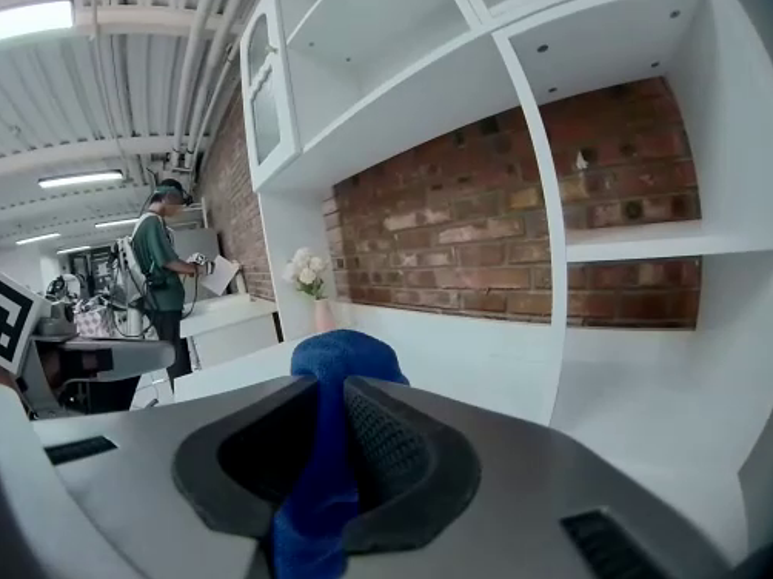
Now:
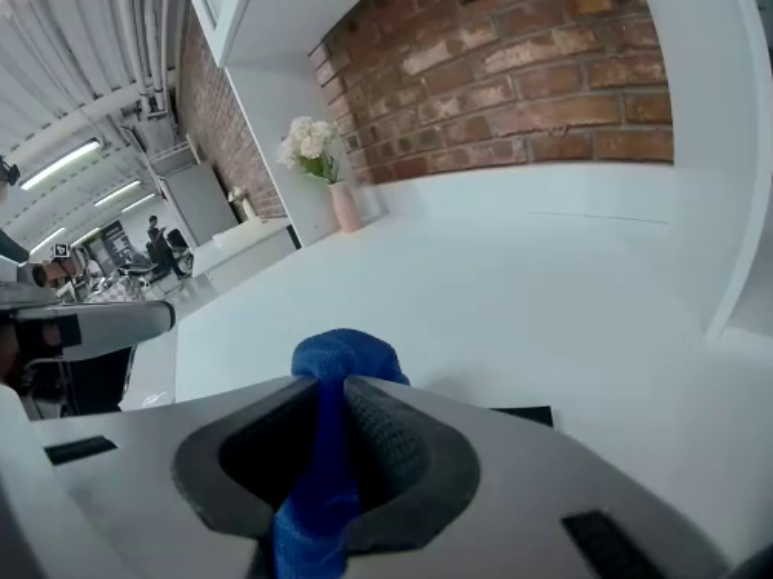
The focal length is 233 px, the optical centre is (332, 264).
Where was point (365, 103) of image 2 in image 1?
[354, 239]
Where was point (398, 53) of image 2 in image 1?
[382, 212]
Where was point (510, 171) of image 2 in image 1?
[445, 317]
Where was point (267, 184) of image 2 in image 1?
[263, 268]
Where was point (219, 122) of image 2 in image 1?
[235, 201]
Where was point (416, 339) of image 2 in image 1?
hidden
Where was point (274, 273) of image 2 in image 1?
[260, 358]
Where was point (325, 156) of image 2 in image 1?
[316, 280]
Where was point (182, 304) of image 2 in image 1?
hidden
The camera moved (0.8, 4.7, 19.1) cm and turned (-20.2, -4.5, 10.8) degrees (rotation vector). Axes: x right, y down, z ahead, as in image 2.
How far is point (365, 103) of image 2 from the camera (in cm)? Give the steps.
In image 1: (354, 239)
Lens distortion: too large to triangulate
Depth ~ 57.0 cm
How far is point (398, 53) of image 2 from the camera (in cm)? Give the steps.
In image 1: (382, 212)
Lens distortion: too large to triangulate
Depth ~ 41.6 cm
